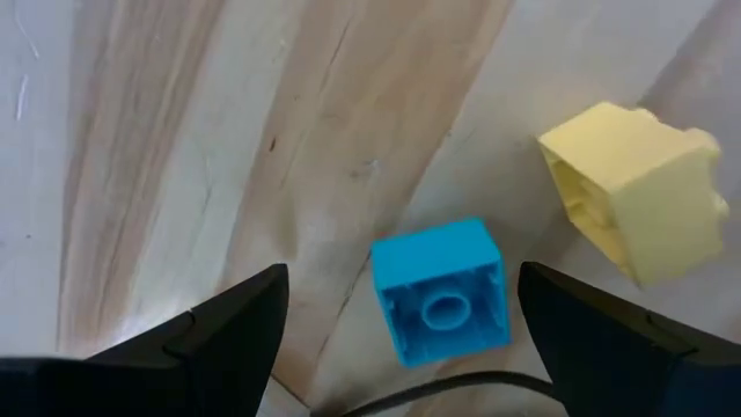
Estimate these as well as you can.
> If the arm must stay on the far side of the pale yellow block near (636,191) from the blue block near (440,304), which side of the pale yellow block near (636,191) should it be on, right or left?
right
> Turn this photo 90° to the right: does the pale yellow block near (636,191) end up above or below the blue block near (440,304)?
below
